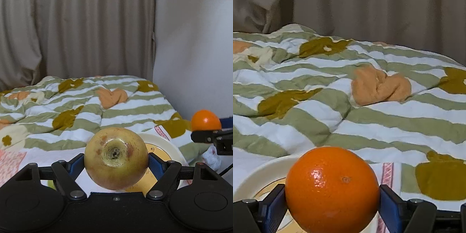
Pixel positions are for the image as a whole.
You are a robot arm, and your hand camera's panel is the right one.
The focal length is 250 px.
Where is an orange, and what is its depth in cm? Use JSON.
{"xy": [332, 192], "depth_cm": 11.8}
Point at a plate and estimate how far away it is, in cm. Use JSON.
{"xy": [257, 180], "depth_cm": 35.1}
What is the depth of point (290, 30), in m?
1.265
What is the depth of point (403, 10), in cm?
115.9
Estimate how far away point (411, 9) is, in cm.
114.4
